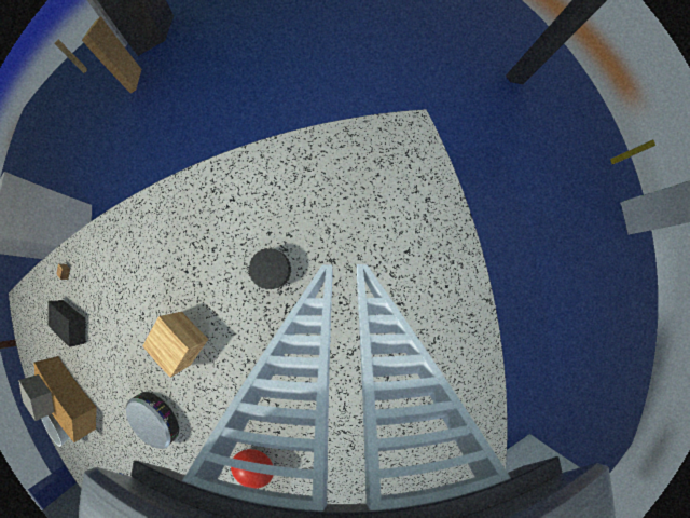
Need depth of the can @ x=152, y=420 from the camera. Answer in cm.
around 20.4 cm

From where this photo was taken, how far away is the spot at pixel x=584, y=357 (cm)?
around 108.9 cm

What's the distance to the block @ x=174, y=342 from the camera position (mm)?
around 205 mm

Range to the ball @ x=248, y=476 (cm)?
around 19.1 cm

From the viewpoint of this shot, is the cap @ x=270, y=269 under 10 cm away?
no

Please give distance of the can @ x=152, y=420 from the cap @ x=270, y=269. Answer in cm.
around 27.4 cm

